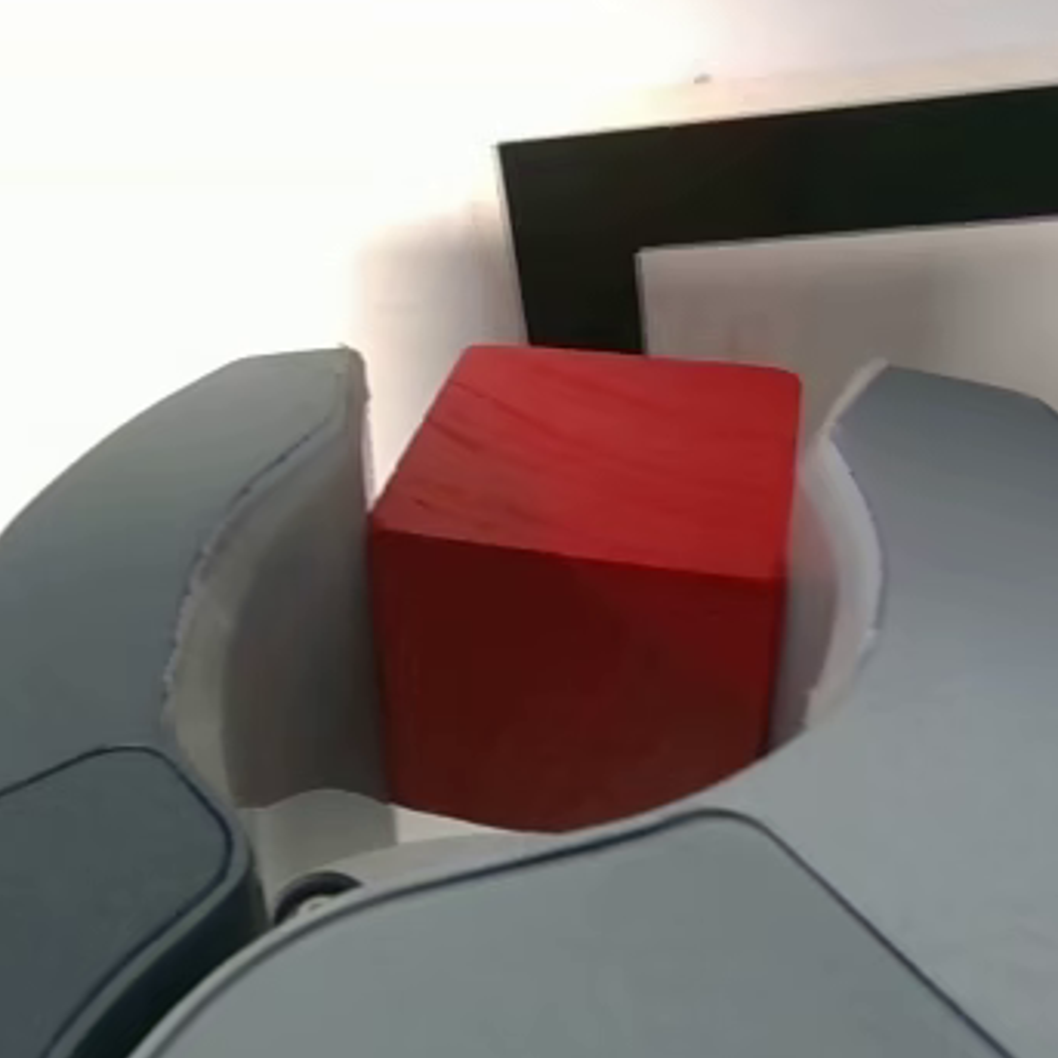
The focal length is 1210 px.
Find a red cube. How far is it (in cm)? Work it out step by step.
Position in the image: (581, 516)
Opposite edges: (372, 577), (781, 608)
Span in pixels = sqrt((781 - 372)^2 + (608 - 577)^2) = 410 px
Real span: about 3.6 cm
Depth = focal length * real span / span in pixels = 1210 * 3.6 / 410 = 10.6 cm
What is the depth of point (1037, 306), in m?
0.163
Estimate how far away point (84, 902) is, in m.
0.067
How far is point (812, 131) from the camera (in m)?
0.156
